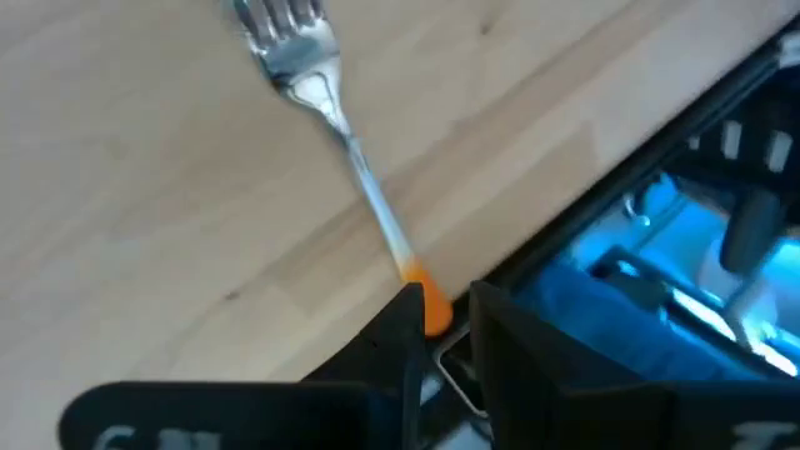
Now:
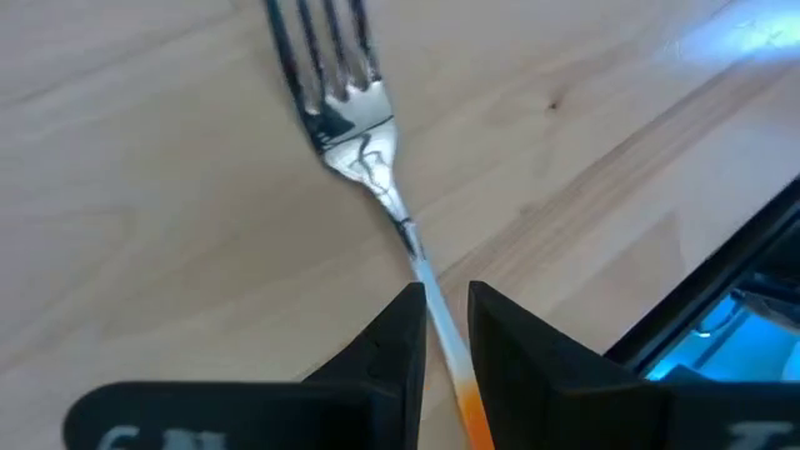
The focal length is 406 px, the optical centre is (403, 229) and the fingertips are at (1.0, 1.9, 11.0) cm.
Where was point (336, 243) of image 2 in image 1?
[291, 159]
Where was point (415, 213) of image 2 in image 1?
[359, 131]
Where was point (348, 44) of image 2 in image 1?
out of view
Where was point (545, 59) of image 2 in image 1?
out of view
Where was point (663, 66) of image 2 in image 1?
out of view
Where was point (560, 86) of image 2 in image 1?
[491, 12]
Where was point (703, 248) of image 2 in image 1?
[618, 148]
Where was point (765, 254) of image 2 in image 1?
[686, 144]
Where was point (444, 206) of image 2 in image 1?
[384, 124]
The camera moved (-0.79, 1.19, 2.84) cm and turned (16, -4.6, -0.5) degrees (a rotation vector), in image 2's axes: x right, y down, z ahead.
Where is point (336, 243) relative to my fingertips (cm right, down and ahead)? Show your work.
Same point in image 1: (291, 159)
Lens distortion: small
Without the rotation = (291, 159) rotated by (-16, 4.6, 0.5) degrees = (327, 273)
Shift in y = 273 - 243 = 30 px
Pixels from centre = 273 - 229 = 44 px
Depth = (focal length · move down - pixels from centre · move ahead) / shift = (406 · 1.19 - 44 · 2.84) / 30 = (483.14 - 124.96) / 30 = 358.18 / 30 = 11.9 cm
Right of the camera = (x - centre x) · depth / focal length = (336 - 403) · 11.9 / 406 = -2.0 cm
Down from the camera = (y - centre y) · depth / focal length = (243 - 229) · 11.9 / 406 = 0.4 cm
Offset = (right, down, depth) - fingertips = (-2.0, 0.4, 11.9) - (1.0, 1.9, 11.0) = (-3.0, -1.5, 0.9) cm
Between the fingers? maybe
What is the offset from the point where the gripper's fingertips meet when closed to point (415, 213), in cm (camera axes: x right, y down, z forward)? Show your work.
Same point in image 1: (359, 131)
Lens distortion: small
Without the rotation = (359, 131) rotated by (-16, 4.6, 0.5) degrees = (393, 246)
Shift in y = 246 - 213 = 33 px
Pixels from centre = 246 - 229 = 17 px
Depth = (focal length · move down - pixels from centre · move ahead) / shift = (406 · 1.19 - 17 · 2.84) / 33 = (483.14 - 48.28) / 33 = 434.86 / 33 = 13.2 cm
Right of the camera = (x - centre x) · depth / focal length = (415 - 403) · 13.2 / 406 = 0.4 cm
Down from the camera = (y - centre y) · depth / focal length = (213 - 229) · 13.2 / 406 = -0.5 cm
Offset = (right, down, depth) - fingertips = (0.4, -0.5, 13.2) - (1.0, 1.9, 11.0) = (-0.6, -2.4, 2.2) cm
Between the fingers? no
